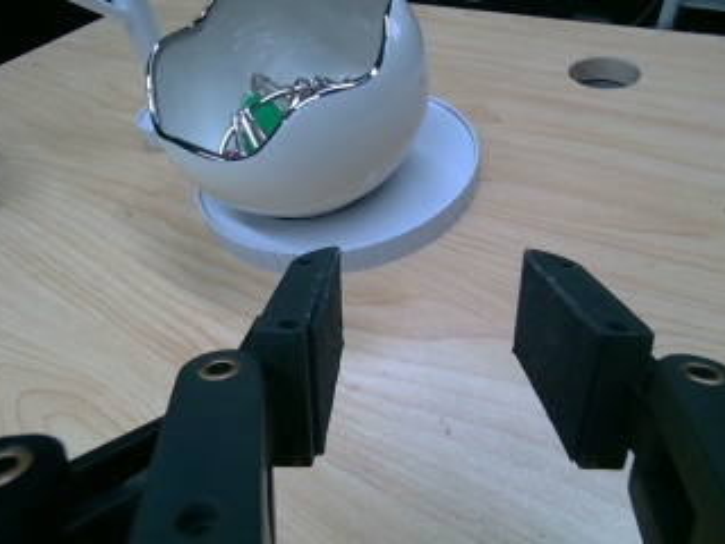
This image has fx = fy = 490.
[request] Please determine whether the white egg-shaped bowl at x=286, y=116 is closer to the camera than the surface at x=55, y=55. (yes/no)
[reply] Yes.
